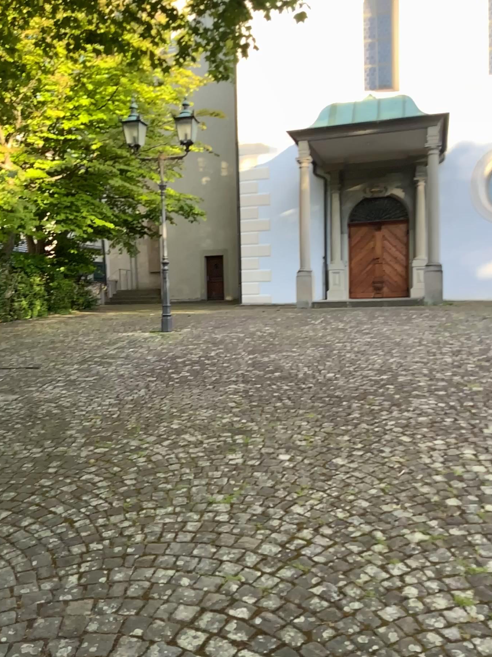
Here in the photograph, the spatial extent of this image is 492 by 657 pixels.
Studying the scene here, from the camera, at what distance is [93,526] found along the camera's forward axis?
2.72 meters

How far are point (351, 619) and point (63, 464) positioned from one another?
2.24 m

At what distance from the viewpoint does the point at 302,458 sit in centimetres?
348

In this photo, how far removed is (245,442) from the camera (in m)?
3.85

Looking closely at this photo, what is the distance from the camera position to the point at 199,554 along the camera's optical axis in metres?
2.41

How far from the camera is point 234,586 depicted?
216cm

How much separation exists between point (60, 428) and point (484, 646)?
3.37 m

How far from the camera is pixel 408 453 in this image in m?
3.44

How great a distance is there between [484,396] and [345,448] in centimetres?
151

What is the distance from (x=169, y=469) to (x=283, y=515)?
0.94 metres

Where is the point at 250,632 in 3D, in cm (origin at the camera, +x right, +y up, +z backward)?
(2, -100, -190)

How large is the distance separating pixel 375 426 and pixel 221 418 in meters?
1.19

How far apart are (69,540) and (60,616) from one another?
0.58m

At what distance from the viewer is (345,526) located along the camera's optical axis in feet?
8.41

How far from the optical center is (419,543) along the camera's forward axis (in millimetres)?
2402

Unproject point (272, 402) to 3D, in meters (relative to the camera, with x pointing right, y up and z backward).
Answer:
(0.23, -0.63, -4.93)

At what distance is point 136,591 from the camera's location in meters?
2.17

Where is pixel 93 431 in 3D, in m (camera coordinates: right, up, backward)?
(-1.13, -0.77, -4.27)
